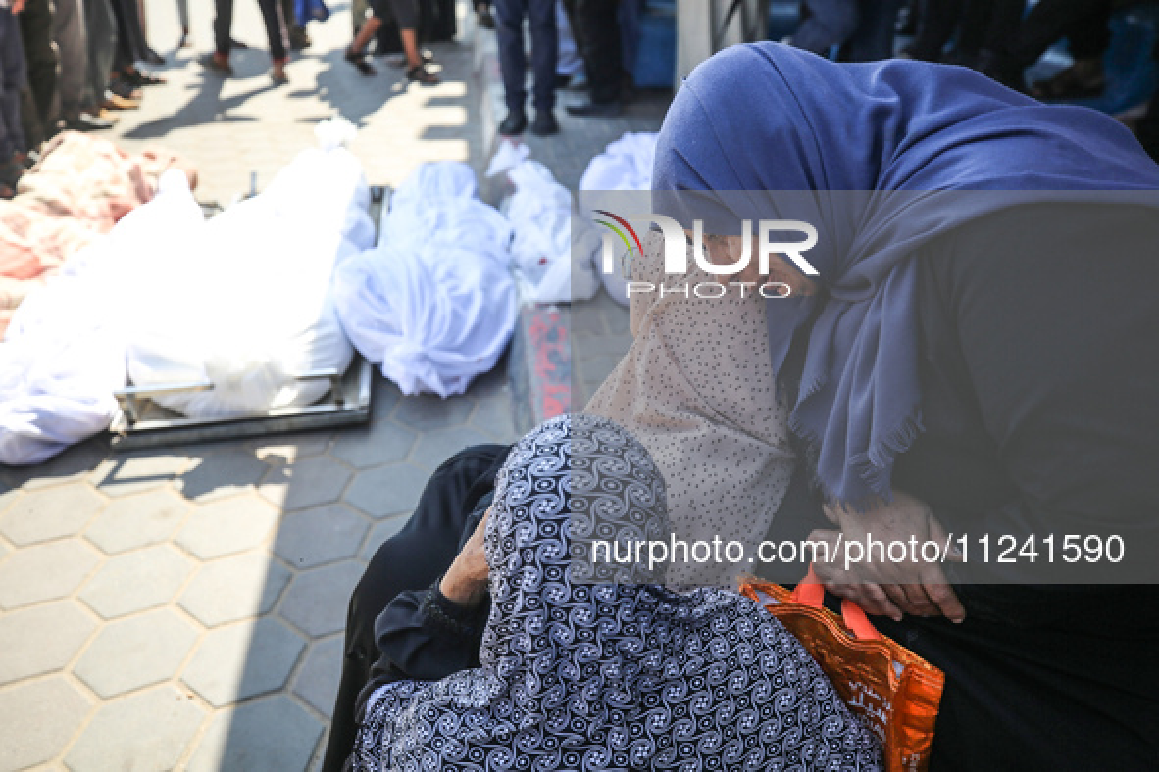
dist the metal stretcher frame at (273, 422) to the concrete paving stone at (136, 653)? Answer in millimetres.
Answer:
595
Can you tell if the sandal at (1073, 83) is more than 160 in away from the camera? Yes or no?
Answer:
No
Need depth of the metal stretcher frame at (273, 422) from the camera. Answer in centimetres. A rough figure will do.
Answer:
226
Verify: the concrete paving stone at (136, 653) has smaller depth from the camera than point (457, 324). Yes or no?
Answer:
Yes
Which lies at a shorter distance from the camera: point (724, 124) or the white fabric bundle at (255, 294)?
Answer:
point (724, 124)
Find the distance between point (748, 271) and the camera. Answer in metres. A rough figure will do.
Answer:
1.34
